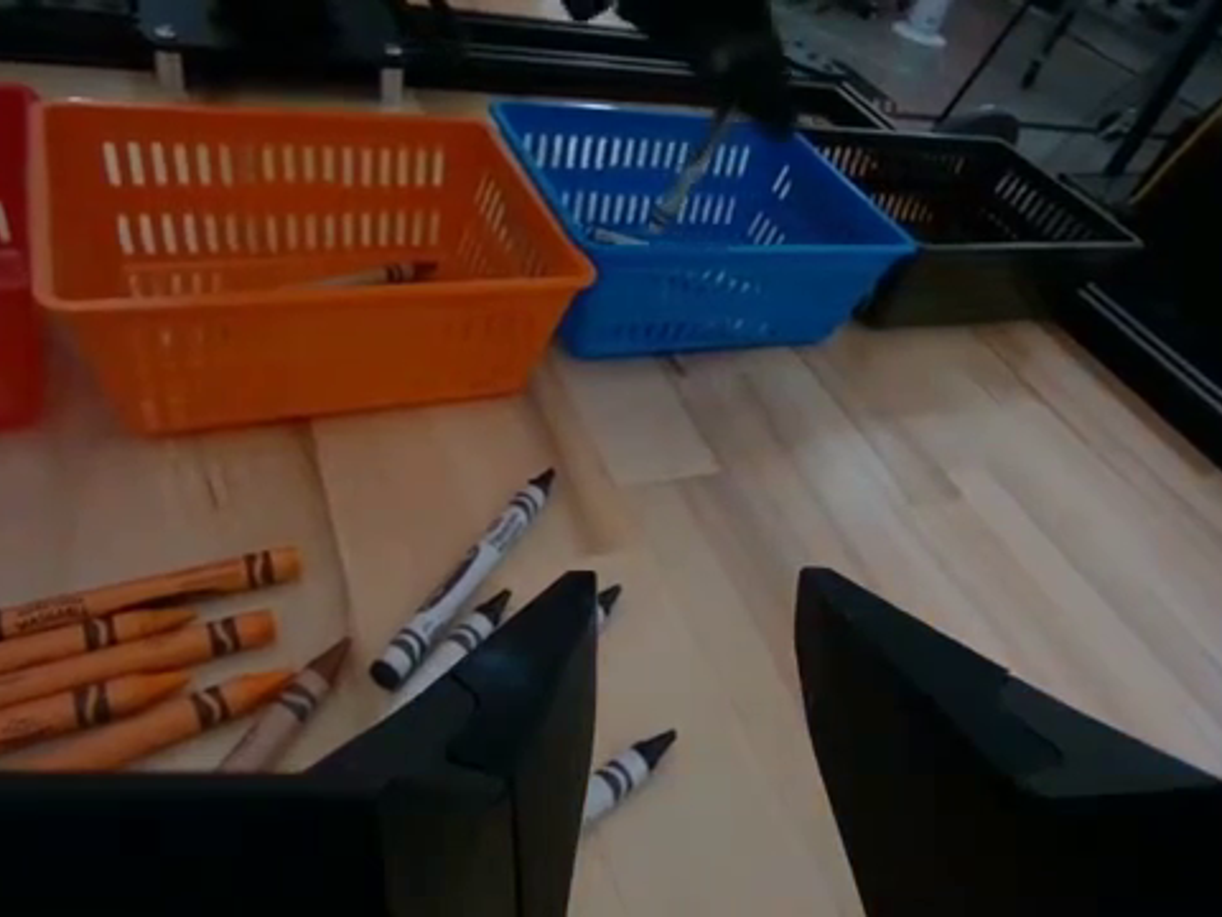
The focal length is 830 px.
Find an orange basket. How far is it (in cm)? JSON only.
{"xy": [215, 207], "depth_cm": 29.7}
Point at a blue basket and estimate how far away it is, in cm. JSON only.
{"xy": [775, 253], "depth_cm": 30.5}
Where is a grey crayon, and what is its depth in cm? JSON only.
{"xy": [622, 775], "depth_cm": 20.4}
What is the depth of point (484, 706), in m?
0.068
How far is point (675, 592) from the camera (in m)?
0.255
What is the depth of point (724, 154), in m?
0.395
